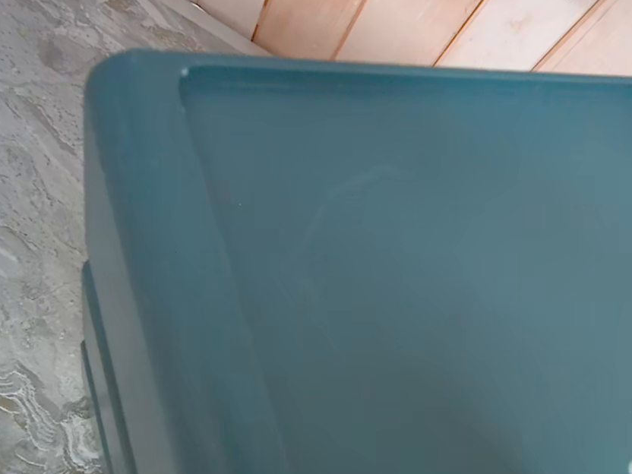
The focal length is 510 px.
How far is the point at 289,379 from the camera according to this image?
8.3 cm

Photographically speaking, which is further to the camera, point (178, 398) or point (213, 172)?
point (213, 172)

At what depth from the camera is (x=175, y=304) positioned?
78 mm

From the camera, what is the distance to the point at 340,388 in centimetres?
8.6

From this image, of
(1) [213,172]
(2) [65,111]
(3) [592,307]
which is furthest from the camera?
(2) [65,111]

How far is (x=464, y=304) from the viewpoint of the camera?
4.11 inches

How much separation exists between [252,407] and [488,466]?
47mm

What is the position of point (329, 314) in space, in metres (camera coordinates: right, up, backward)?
(0.002, -0.013, -0.091)

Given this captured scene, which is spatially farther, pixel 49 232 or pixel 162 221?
pixel 49 232

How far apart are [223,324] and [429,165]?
62 mm

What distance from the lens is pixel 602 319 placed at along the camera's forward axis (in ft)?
0.398

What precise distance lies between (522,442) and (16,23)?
377mm

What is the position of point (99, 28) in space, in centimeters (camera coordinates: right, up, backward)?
(-14.5, 12.9, -37.2)

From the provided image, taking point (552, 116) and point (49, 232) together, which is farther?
point (49, 232)

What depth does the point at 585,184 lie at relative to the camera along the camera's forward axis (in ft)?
0.461

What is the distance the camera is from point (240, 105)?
0.339 ft

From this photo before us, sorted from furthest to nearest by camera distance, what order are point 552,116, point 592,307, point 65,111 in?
point 65,111 → point 552,116 → point 592,307

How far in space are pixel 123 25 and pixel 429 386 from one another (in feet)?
1.200

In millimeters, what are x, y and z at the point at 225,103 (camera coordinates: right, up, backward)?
(-17, 23, -102)

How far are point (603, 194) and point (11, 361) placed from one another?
0.274 metres

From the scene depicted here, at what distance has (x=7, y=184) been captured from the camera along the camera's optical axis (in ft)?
0.991

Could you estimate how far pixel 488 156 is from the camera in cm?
12.7

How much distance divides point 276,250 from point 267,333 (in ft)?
0.049
